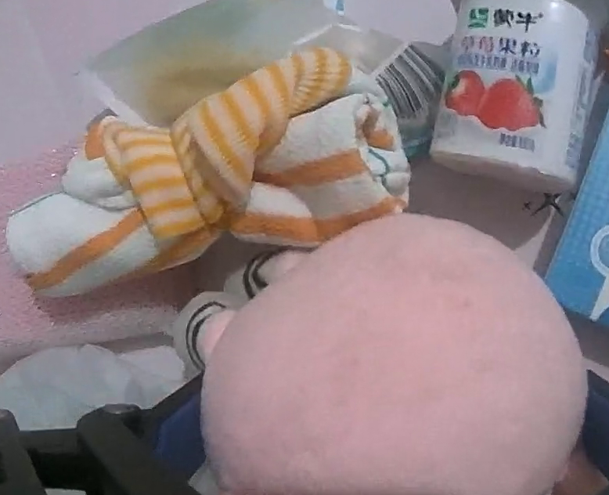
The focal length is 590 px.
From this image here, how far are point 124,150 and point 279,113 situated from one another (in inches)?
1.92

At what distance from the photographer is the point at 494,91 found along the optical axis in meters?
0.155

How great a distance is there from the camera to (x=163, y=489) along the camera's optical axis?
75 millimetres

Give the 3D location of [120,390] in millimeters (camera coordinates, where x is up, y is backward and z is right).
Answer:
(-52, -204, -69)

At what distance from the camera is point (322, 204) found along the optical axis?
0.520ft

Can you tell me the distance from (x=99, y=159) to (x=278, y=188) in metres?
0.057

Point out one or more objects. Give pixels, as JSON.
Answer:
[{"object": "plush", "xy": [394, 374]}]

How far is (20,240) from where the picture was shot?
0.559 feet

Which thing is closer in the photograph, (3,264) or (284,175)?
(284,175)

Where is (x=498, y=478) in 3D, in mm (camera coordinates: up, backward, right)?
(-40, -91, 32)

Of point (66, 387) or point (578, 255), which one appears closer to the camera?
point (578, 255)

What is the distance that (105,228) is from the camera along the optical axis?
169 mm

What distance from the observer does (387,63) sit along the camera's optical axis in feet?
0.601

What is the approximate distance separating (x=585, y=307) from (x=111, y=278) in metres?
0.147

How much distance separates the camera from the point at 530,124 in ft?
0.495

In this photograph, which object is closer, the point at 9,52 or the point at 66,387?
the point at 66,387

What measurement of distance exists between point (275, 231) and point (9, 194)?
12.8 cm

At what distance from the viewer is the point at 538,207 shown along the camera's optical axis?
189 mm
